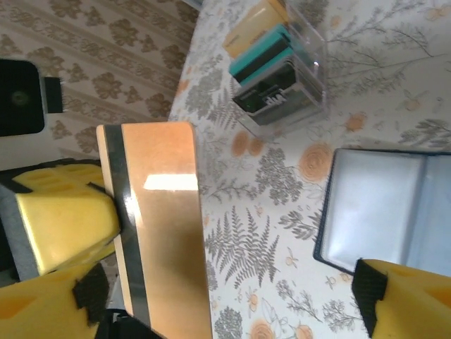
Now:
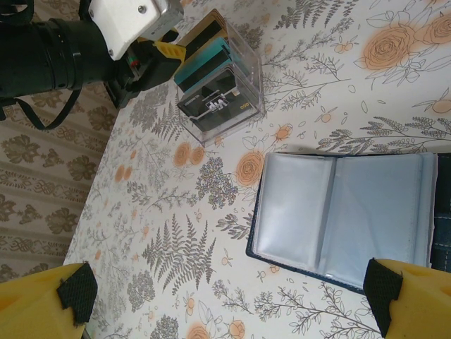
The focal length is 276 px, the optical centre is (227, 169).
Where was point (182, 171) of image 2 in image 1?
[240, 162]
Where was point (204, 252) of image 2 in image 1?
[267, 249]
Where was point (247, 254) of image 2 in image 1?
[315, 258]
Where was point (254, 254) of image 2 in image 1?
[322, 259]
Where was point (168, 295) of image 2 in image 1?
[230, 288]
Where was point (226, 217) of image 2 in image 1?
[289, 215]
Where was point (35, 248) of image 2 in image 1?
hidden
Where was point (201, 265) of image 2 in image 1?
[264, 262]
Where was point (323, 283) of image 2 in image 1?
hidden
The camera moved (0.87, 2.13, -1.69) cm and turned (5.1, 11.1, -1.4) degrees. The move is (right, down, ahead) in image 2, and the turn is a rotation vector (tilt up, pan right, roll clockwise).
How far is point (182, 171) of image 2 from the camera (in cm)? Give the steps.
Match in image 1: (240, 162)
Lens distortion: small
Without the rotation = (240, 162) rotated by (-5.1, -11.1, 1.4) degrees = (186, 186)
Disparity in y = 186 - 171 = 15 px
Pixels from centre = 186 - 169 = 17 px
Depth = (focal length * move down - pixels from centre * move ahead) / disparity = (276 * 2.13 - 17 * (-1.69)) / 15 = (587.88 - (-28.73)) / 15 = 616.61 / 15 = 41.1 cm
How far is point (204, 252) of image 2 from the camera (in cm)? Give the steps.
Match in image 1: (267, 249)
Lens distortion: small
Without the rotation = (267, 249) rotated by (-5.1, -11.1, 1.4) degrees = (211, 276)
Disparity in y = 276 - 252 = 24 px
Pixels from centre = 276 - 169 = 107 px
Depth = (focal length * move down - pixels from centre * move ahead) / disparity = (276 * 2.13 - 107 * (-1.69)) / 24 = (587.88 - (-180.83)) / 24 = 768.71 / 24 = 32.0 cm
